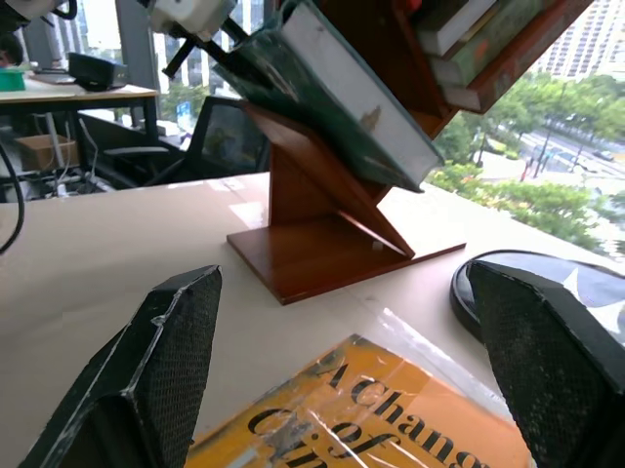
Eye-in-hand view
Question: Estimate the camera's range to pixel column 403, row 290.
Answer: About 40.6 centimetres

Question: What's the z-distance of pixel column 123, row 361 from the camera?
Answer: About 6.2 centimetres

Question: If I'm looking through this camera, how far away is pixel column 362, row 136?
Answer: About 30.4 centimetres

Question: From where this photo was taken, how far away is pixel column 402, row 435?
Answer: About 22.6 centimetres

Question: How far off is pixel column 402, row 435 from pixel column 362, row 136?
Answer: About 21.2 centimetres

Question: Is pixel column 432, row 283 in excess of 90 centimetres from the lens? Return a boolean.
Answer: False

